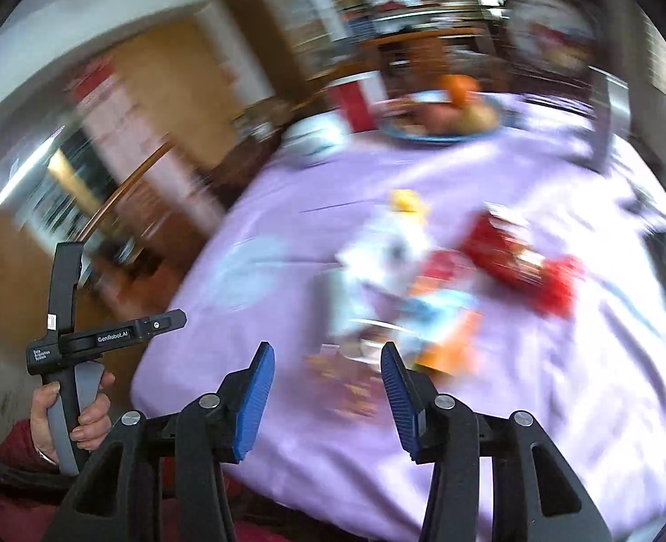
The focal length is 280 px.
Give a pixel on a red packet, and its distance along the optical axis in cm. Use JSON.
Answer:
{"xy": [502, 252], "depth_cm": 25.4}

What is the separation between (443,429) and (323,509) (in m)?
0.209

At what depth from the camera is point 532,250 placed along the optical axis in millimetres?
277

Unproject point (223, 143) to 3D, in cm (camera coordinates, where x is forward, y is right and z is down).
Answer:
(206.5, -93.7, -110.5)

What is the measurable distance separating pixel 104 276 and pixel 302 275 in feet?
14.603

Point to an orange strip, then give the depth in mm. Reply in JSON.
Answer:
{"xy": [449, 346], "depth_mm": 199}

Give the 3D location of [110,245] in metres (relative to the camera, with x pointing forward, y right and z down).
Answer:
(2.662, -2.813, -0.345)

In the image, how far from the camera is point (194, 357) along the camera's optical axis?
0.362 metres

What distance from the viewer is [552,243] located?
10.63 inches

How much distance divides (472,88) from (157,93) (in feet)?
6.781

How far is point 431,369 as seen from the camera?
0.192 meters

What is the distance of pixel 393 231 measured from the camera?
0.324 m

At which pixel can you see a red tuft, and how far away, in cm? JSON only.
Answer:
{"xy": [555, 283], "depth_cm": 21.1}

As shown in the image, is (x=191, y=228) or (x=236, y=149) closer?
(x=191, y=228)

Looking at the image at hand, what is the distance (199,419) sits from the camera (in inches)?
2.77

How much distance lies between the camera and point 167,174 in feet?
5.148

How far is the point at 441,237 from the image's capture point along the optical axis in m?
0.343

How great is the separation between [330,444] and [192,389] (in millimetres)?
218

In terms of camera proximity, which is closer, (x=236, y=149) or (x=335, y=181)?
(x=335, y=181)

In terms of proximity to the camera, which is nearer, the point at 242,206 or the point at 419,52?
the point at 242,206
